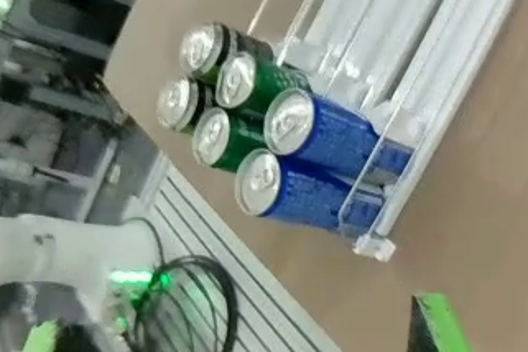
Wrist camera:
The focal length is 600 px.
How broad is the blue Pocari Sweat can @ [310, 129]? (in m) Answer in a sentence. The blue Pocari Sweat can @ [310, 129] is approximately 0.048 m in width.
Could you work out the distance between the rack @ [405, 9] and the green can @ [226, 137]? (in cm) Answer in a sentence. The 3D distance between the rack @ [405, 9] and the green can @ [226, 137] comes to 21.9 cm.
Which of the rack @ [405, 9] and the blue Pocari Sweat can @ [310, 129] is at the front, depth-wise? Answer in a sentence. Looking at the rack @ [405, 9] and the blue Pocari Sweat can @ [310, 129], the camera sits closer to the blue Pocari Sweat can.
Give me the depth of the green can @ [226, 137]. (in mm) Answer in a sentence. From the lens, the green can @ [226, 137] is about 498 mm away.
